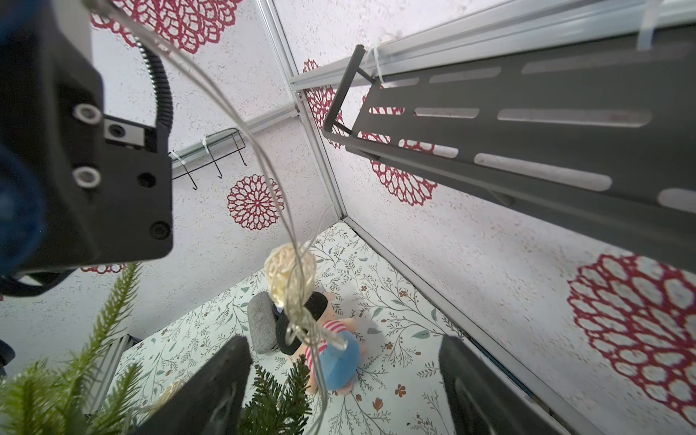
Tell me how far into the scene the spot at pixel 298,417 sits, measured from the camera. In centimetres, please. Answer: 19.2 centimetres
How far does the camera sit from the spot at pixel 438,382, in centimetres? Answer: 38.1 centimetres
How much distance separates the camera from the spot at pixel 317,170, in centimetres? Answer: 82.1 centimetres
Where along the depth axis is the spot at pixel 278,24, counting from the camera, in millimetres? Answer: 614 millimetres
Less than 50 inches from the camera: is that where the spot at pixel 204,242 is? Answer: yes
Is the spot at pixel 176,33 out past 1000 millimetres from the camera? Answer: no
